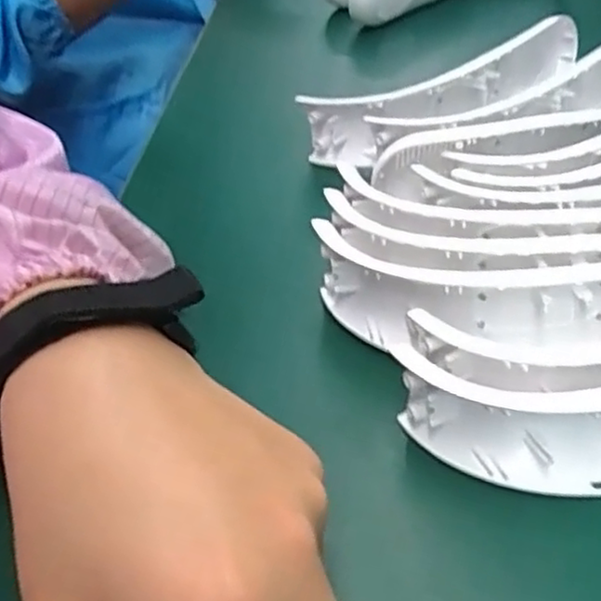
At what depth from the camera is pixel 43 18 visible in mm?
627

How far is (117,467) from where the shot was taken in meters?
0.180

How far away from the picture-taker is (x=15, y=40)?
626 millimetres

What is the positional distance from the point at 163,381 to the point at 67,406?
2.5 centimetres

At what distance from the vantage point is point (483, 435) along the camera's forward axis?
26.1cm

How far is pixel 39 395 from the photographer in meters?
0.199

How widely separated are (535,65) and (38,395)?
38.4 cm

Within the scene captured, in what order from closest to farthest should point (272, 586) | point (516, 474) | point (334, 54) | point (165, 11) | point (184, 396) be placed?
point (272, 586), point (184, 396), point (516, 474), point (334, 54), point (165, 11)

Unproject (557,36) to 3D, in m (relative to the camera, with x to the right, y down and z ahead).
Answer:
(0.174, -0.178, 0.441)

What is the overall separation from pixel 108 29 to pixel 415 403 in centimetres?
70.0

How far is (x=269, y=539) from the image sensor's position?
0.171 metres

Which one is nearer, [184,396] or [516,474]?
[184,396]

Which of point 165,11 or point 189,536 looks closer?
point 189,536

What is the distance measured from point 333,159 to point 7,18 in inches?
14.52

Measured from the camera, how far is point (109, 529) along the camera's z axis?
0.176 metres

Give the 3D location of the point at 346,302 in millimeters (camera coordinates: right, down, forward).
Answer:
(23, 1, 322)

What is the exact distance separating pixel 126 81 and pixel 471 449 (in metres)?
0.685

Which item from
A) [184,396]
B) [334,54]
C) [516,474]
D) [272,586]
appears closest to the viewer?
[272,586]

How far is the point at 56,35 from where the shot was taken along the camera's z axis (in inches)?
25.24

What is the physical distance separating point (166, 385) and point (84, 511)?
0.128 ft

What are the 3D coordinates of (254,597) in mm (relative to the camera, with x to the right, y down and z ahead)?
(-10, 67, 160)

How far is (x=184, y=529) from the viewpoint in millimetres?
169

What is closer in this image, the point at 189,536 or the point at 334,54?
the point at 189,536
